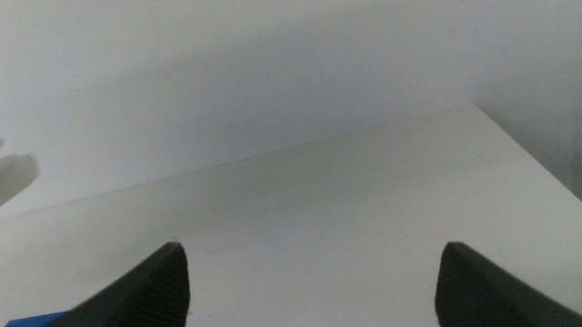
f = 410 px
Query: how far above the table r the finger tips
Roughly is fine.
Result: about 18 cm
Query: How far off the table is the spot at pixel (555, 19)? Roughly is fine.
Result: about 9 cm
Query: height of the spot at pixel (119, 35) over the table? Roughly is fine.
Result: about 23 cm
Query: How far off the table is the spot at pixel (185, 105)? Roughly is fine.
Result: about 11 cm
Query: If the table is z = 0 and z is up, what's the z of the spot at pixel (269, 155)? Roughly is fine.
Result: about 0 cm
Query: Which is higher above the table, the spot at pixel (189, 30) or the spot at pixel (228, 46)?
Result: the spot at pixel (189, 30)
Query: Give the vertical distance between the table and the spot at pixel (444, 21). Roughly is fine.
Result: about 13 cm
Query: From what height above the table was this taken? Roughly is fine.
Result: about 26 cm
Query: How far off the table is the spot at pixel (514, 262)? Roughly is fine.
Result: about 0 cm
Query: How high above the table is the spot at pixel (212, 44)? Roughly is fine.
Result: about 19 cm
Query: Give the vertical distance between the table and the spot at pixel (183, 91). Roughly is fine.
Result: about 13 cm
